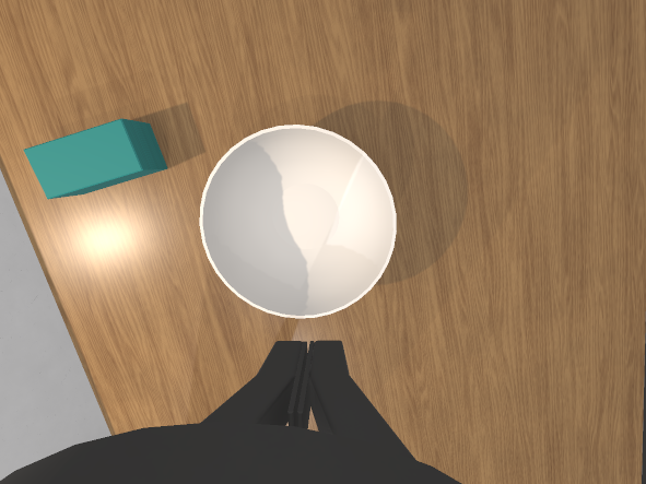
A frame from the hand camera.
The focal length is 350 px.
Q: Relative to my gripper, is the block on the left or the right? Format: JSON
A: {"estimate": "left"}
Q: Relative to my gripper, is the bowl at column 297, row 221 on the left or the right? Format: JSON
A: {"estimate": "left"}
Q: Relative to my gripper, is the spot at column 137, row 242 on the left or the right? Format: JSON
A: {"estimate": "left"}
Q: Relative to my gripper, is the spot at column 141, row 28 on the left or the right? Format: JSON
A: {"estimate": "left"}
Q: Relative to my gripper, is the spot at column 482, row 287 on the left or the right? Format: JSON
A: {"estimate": "right"}
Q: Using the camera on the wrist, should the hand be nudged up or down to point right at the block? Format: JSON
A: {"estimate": "up"}
